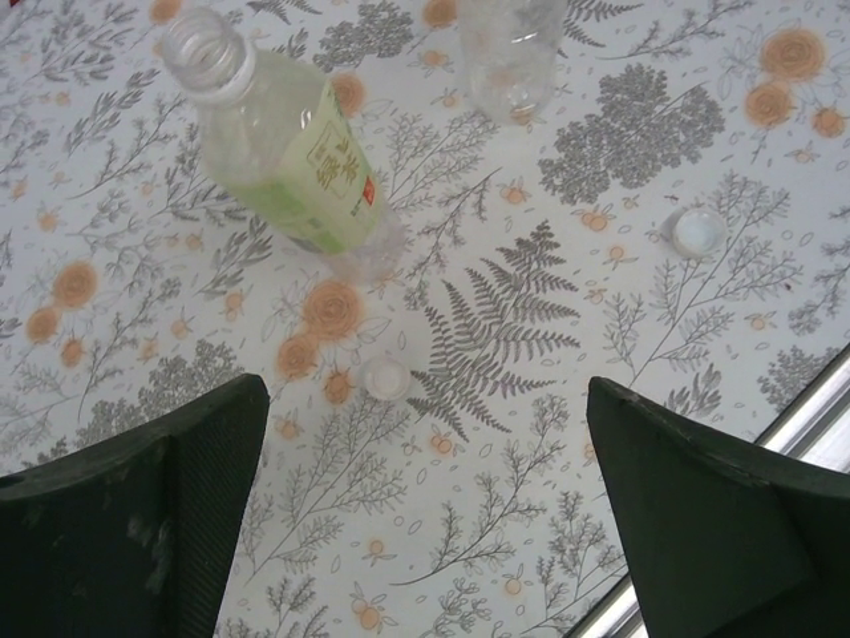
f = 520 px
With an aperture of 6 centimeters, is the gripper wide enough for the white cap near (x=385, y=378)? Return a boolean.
true
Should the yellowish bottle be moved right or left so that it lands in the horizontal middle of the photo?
right
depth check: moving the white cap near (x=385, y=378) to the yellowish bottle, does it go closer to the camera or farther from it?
closer
